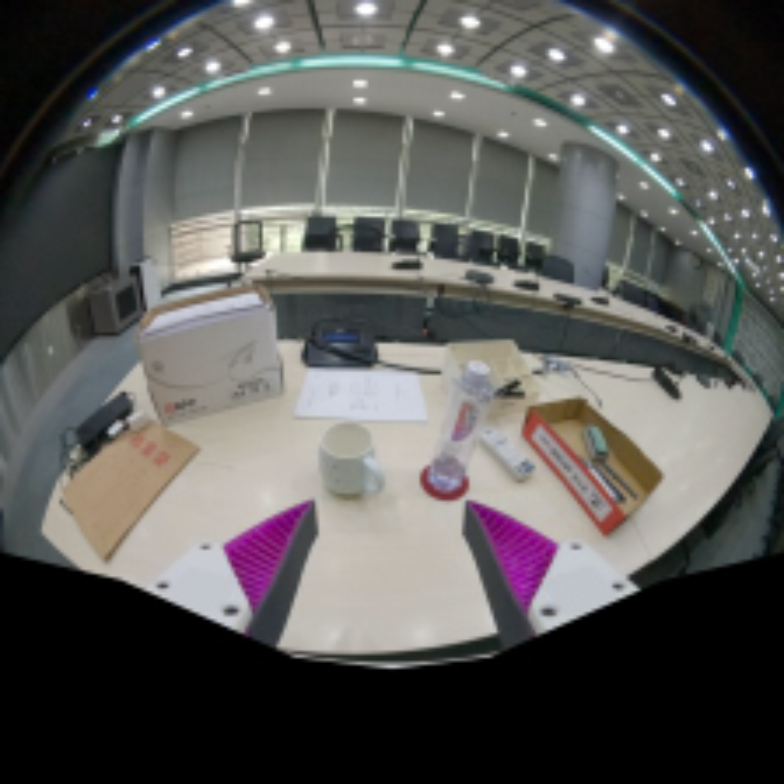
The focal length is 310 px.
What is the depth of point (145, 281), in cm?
283.0
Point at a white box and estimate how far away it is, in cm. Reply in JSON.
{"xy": [211, 351], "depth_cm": 53.7}
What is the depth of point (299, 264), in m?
2.024
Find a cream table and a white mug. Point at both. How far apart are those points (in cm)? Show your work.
Cream table: at (386, 561), depth ≈ 39.4 cm
White mug: at (348, 460), depth ≈ 43.0 cm
Offset across the image ≈ 15.8 cm
Depth offset = 43.0 − 39.4 = 3.6 cm
Distance = √(offset across the image² + depth offset²) = √(15.8² + 3.6²) = 16.2 cm
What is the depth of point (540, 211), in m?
5.196
